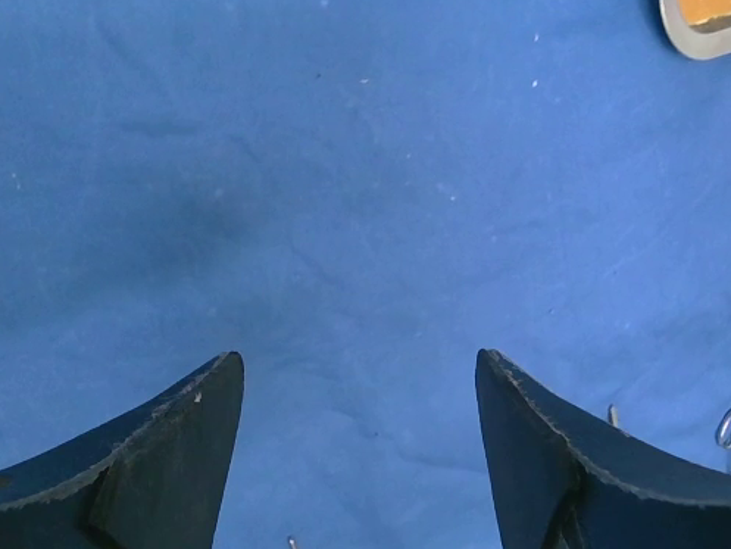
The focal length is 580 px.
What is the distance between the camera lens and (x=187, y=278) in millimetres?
202

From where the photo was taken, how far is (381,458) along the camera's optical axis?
0.870ft

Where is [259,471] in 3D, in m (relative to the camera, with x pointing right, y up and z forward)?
(-0.043, -0.081, 0.238)

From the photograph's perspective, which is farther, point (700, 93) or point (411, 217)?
point (700, 93)

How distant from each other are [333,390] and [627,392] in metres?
0.194

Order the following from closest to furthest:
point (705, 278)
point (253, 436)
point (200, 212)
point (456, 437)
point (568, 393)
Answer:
point (200, 212) → point (253, 436) → point (456, 437) → point (568, 393) → point (705, 278)

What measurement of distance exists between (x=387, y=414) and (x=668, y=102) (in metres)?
0.209

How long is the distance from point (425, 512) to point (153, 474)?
225mm

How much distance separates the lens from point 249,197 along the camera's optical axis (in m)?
0.203

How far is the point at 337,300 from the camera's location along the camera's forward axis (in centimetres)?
23.0

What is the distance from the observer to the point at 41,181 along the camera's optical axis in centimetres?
17.4

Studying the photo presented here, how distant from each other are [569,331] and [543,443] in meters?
0.220

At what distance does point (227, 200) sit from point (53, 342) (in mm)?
72

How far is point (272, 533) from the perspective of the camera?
0.251m

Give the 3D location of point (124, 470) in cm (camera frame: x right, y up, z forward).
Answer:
(-3.4, -2.7, 8.2)

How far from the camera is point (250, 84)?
0.192 m

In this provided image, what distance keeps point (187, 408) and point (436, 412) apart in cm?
18.1

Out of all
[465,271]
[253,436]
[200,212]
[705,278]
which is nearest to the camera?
[200,212]

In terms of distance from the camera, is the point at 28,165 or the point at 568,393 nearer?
the point at 28,165

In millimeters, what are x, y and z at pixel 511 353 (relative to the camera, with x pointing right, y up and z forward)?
(72, -39, 281)

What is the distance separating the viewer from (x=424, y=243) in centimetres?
24.1

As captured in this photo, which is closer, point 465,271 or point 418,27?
point 418,27

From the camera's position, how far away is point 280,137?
202 millimetres
